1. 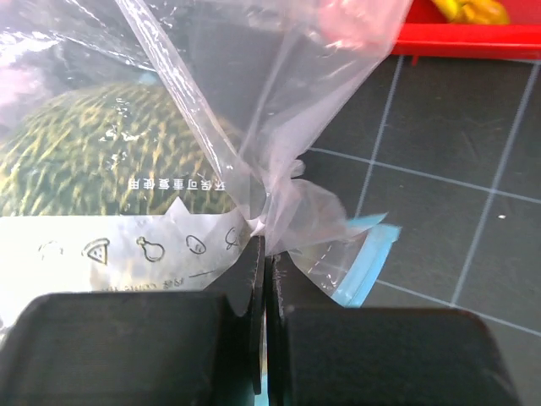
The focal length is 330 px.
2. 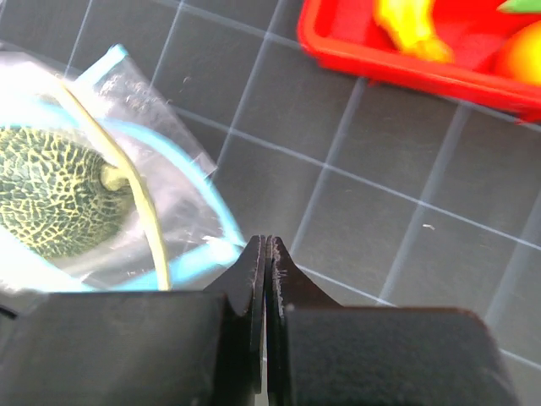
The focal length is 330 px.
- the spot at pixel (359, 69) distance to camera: 310 millimetres
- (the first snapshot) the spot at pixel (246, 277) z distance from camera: 92 millimetres
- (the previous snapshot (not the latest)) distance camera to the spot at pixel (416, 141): 299 millimetres
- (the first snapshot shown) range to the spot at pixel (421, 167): 300 millimetres
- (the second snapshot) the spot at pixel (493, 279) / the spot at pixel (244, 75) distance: 331 millimetres
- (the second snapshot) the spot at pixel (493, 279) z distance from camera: 329 millimetres
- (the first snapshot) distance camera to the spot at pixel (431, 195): 300 millimetres
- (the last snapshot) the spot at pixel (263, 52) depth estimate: 352 millimetres
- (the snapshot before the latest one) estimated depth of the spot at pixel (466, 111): 285 millimetres
